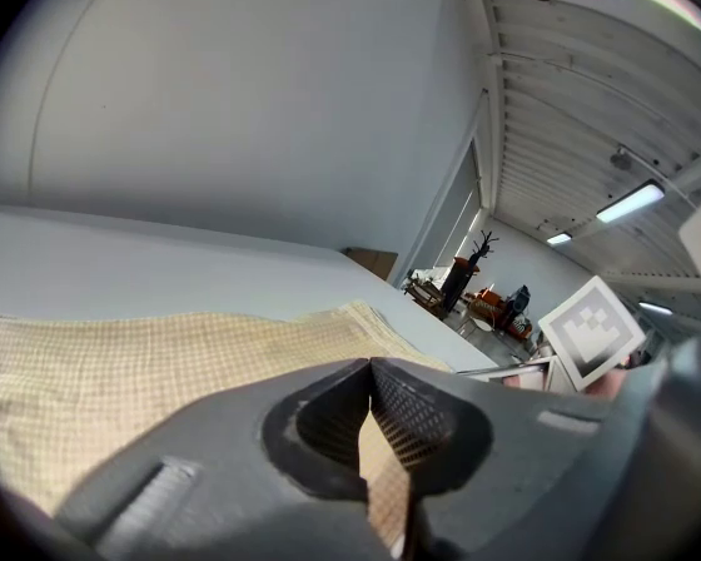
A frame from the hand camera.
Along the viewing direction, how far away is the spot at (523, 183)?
2.16 m
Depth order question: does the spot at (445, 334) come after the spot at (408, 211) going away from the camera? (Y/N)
N
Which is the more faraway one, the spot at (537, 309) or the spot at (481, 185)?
The spot at (537, 309)
